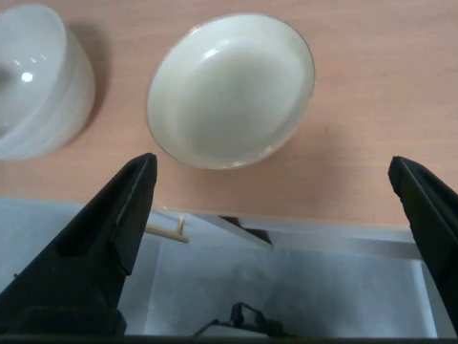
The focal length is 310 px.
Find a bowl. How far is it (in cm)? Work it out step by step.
Pixel: (231, 86)
Endpoints: (149, 91), (311, 91)
Size in the image = 311 − 149 = 162 px
Physical size ≈ 13.6 cm
Distance = focal length × physical size ÷ size in the image = 310 × 13.6 ÷ 162 = 26.0 cm
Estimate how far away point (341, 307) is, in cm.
86.7
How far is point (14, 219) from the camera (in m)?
0.583
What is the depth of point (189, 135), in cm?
26.0
